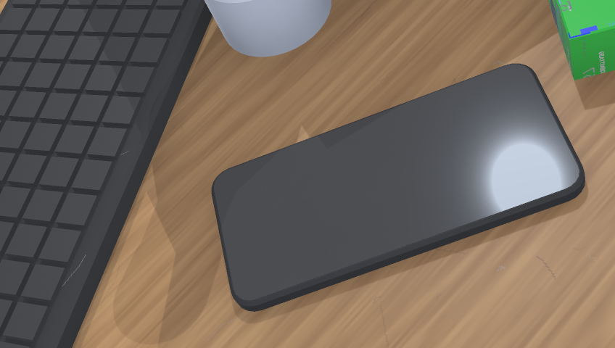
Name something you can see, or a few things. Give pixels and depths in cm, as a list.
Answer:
- phone (393, 186): 41.3 cm

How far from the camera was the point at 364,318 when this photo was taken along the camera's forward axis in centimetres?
39.2

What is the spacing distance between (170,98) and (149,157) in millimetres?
34

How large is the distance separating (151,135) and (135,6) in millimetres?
86

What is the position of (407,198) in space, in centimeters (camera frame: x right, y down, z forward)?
(4.2, 1.0, 40.8)

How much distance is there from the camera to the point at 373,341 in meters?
0.385

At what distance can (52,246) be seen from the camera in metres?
0.439

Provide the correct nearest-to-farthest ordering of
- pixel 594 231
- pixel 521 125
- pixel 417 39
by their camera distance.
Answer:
pixel 594 231, pixel 521 125, pixel 417 39

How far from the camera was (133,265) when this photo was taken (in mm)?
441

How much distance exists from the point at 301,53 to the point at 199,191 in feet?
0.290

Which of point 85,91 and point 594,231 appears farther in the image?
point 85,91

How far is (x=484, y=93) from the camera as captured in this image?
42.6 cm

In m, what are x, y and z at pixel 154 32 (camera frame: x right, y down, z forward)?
(-0.079, -0.073, 0.499)

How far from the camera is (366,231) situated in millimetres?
405

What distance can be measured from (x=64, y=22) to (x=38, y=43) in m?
0.018

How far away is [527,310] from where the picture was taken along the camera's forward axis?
373 millimetres

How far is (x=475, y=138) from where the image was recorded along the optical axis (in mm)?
415

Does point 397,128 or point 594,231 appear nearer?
point 594,231
